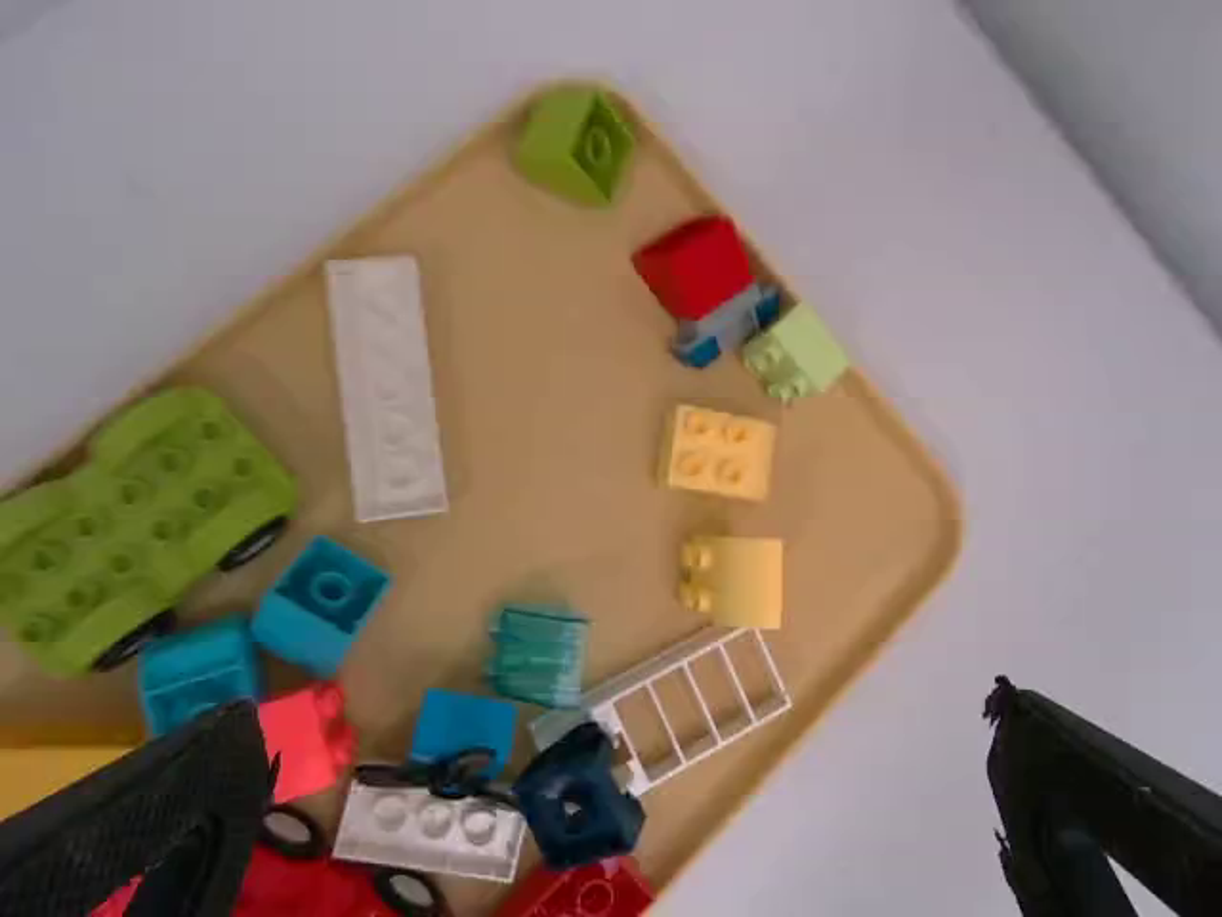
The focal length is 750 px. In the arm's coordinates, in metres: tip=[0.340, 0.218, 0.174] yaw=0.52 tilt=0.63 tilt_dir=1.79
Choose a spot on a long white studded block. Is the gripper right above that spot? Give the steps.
Long white studded block: pixel (396, 469)
Spot straight below the gripper: (524, 632)
Error right in the picture ≈ -0.047 m
Error up in the picture ≈ 0.058 m
Picture right, in the arm's axes = (cos(yaw), sin(yaw)) = (cos(0.52), sin(0.52)) = (0.868, 0.497)
Picture up, in the arm's axes = (-sin(yaw), cos(yaw)) = (-0.497, 0.868)
Move = error right × picture right + error up × picture up = -0.047 × (0.868, 0.497) + 0.058 × (-0.497, 0.868) = (-0.070, 0.027) m
Target = tip + move = (0.340, 0.218) + (-0.070, 0.027) = (0.270, 0.245) m
Distance to move = √((-0.070)² + 0.027²) = 0.075 m
Lined up (within 0.02 m)? 0.075 ≥ 0.02, so no
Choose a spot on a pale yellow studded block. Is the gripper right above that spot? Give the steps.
Pale yellow studded block: pixel (715, 453)
Spot straight below the gripper: (524, 632)
Error right in the picture ≈ 0.073 m
Error up in the picture ≈ 0.068 m
Picture right, in the arm's axes = (cos(yaw), sin(yaw)) = (cos(0.52), sin(0.52)) = (0.868, 0.497)
Picture up, in the arm's axes = (-sin(yaw), cos(yaw)) = (-0.497, 0.868)
Move = error right × picture right + error up × picture up = 0.073 × (0.868, 0.497) + 0.068 × (-0.497, 0.868) = (0.030, 0.095) m
Target = tip + move = (0.340, 0.218) + (0.030, 0.095) = (0.370, 0.313) m
Distance to move = √(0.030² + 0.095²) = 0.100 m
Lined up (within 0.02 m)? 0.100 ≥ 0.02, so no
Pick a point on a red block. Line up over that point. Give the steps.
Red block: pixel (694, 268)
Spot straight below the gripper: (524, 632)
Error right in the picture ≈ 0.063 m
Error up in the picture ≈ 0.138 m
Picture right, in the arm's axes = (cos(yaw), sin(yaw)) = (cos(0.52), sin(0.52)) = (0.868, 0.497)
Picture up, in the arm's axes = (-sin(yaw), cos(yaw)) = (-0.497, 0.868)
Move = error right × picture right + error up × picture up = 0.063 × (0.868, 0.497) + 0.138 × (-0.497, 0.868) = (-0.014, 0.151) m
Target = tip + move = (0.340, 0.218) + (-0.014, 0.151) = (0.326, 0.369) m
Distance to move = √((-0.014)² + 0.151²) = 0.152 m
Lined up already (within 0.02 m)? 0.152 ≥ 0.02, so no
